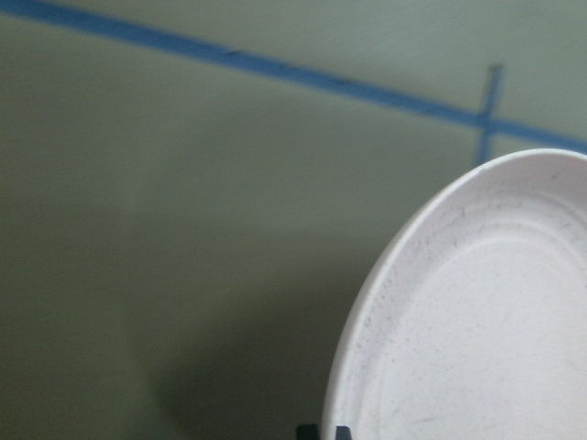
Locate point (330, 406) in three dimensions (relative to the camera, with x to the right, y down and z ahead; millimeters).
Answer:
(12, 60, 139)

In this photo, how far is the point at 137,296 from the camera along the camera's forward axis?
0.20m

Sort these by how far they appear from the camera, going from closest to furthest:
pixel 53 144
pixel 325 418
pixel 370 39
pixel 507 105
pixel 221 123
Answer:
pixel 325 418
pixel 53 144
pixel 221 123
pixel 370 39
pixel 507 105

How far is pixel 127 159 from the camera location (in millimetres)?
199

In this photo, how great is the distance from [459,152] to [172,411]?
216 millimetres

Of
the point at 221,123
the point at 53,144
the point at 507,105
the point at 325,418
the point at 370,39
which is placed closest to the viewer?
the point at 325,418

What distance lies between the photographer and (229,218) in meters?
0.21

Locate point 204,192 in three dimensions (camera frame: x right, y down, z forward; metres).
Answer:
(-0.044, -0.015, 0.210)

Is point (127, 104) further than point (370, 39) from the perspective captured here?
No

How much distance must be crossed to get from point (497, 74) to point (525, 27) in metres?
0.04

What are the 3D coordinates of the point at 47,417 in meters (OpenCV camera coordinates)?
(-0.110, 0.087, 0.190)

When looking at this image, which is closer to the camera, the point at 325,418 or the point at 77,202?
the point at 325,418

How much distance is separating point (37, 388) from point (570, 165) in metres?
0.26

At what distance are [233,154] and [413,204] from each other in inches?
4.30

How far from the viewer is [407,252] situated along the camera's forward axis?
0.17m

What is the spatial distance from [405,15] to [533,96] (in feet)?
0.34

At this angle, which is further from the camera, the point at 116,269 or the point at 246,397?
the point at 246,397

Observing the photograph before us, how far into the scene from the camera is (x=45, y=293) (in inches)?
7.43

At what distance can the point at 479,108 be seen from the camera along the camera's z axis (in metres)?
0.26

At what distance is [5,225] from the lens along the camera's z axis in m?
0.18

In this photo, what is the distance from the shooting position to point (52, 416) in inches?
7.49

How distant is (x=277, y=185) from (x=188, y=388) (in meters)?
0.11

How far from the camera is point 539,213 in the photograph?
0.21 meters
